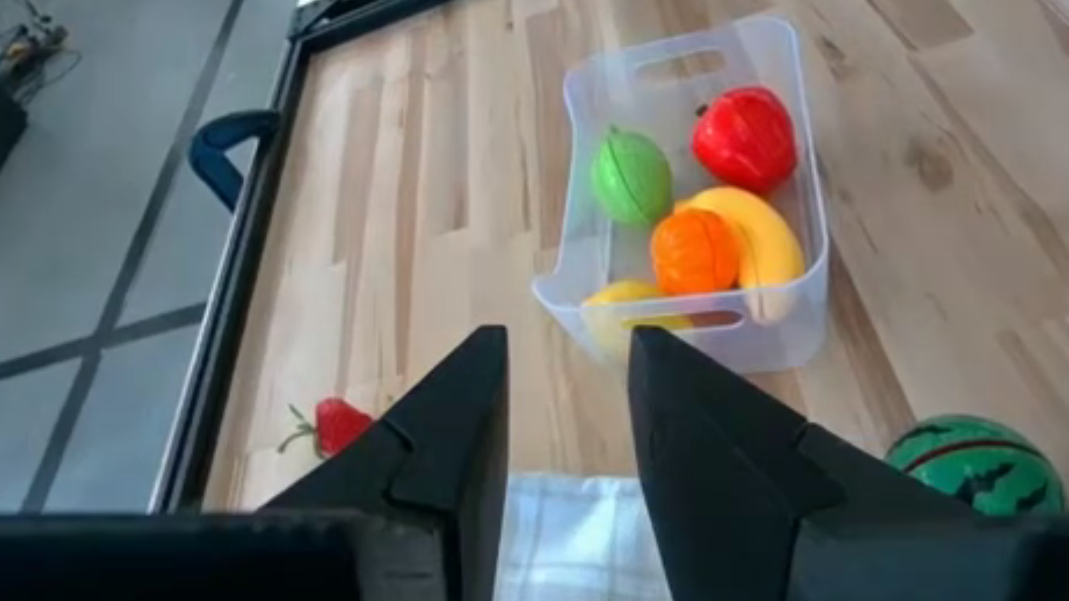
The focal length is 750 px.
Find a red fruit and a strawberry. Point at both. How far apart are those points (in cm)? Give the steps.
Red fruit: pixel (743, 133), depth ≈ 42.2 cm
Strawberry: pixel (339, 414), depth ≈ 44.7 cm
Offset in the image plane ≈ 28.5 cm
Depth offset = 44.7 - 42.2 = 2.5 cm
Total distance = √(offset in the image plane² + depth offset²) = √(28.5² + 2.5²) = 28.6 cm
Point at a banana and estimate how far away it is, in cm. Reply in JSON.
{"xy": [773, 263], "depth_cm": 38.4}
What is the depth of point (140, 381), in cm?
194.0
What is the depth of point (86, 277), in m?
2.378
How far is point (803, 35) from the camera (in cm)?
53.3
